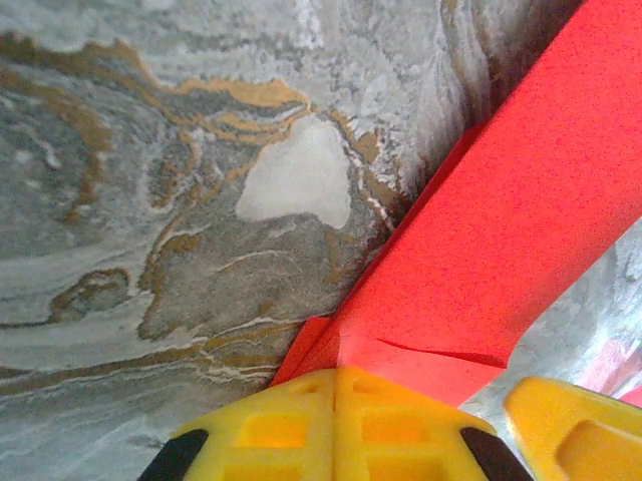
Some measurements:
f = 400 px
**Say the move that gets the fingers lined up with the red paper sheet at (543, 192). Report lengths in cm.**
right: 5.0, up: 4.2

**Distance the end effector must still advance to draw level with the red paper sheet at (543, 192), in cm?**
2.0

